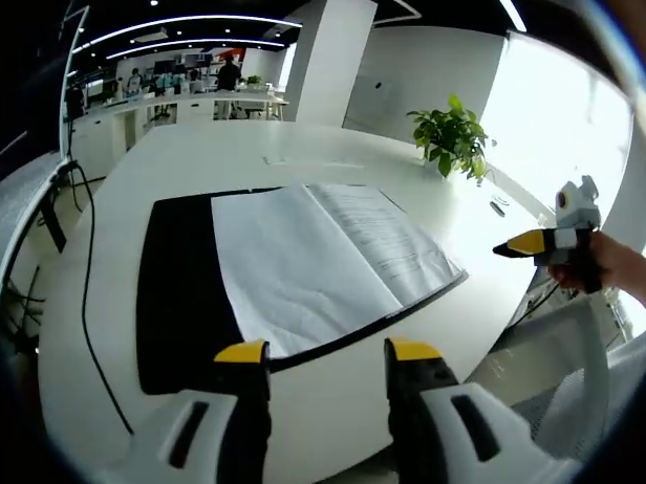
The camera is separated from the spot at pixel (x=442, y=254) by 34.8 cm.
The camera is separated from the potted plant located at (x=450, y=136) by 70.4 cm.
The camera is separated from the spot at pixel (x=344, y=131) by 109.3 cm.
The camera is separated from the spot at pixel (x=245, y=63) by 447.5 cm.
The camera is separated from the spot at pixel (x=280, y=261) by 27.4 cm.
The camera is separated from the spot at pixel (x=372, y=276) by 28.1 cm.
